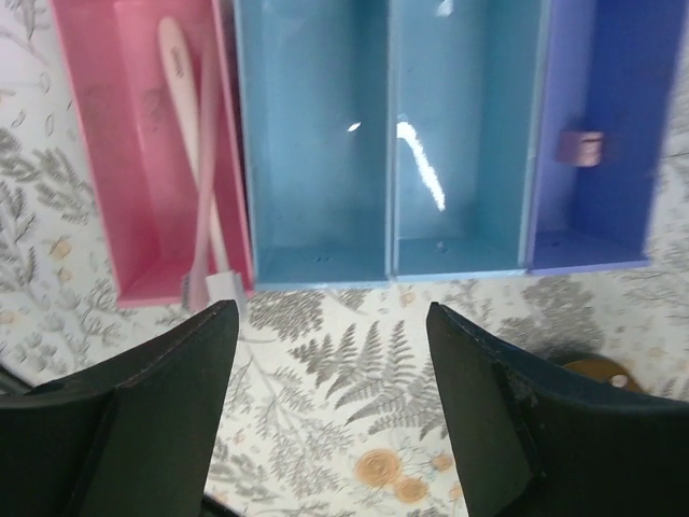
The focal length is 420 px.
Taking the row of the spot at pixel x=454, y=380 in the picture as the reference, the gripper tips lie above it.
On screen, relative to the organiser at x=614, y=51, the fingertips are lower.
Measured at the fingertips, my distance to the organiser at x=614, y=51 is 9.7 inches.
